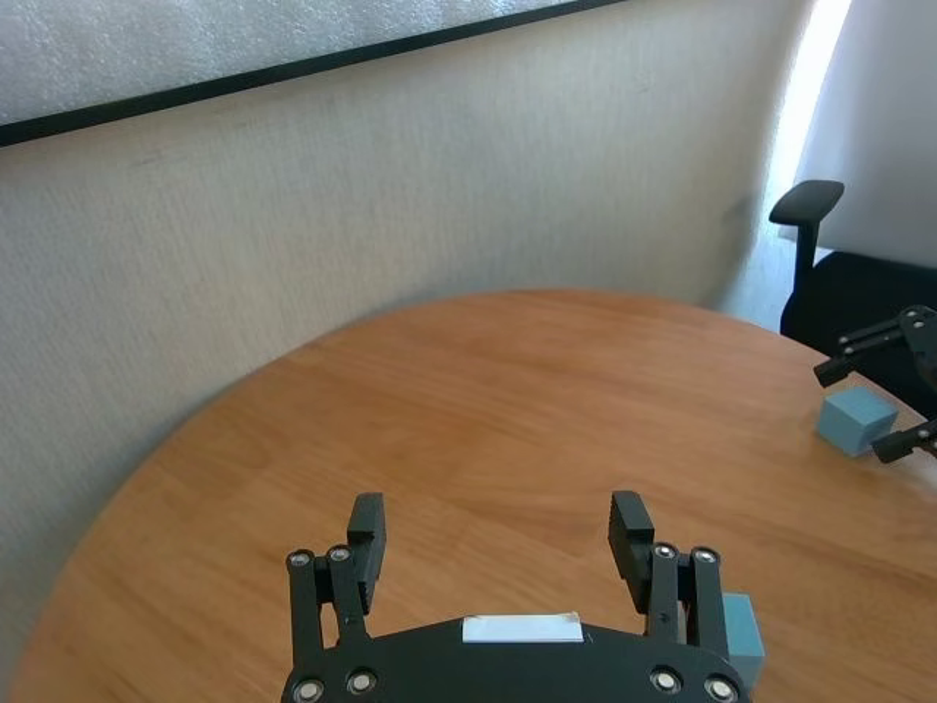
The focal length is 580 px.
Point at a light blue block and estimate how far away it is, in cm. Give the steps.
Position in the image: (857, 416)
Endpoints: (837, 446), (871, 391)
Span in the image = sqrt((871 - 837)^2 + (446 - 391)^2) = 65 px
Actual span: about 4.2 cm
Depth = focal length * actual span / span in the image = 580 * 4.2 / 65 = 37.5 cm
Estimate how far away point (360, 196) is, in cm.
56.1
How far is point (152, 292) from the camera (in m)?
0.460
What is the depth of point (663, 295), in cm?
108.5
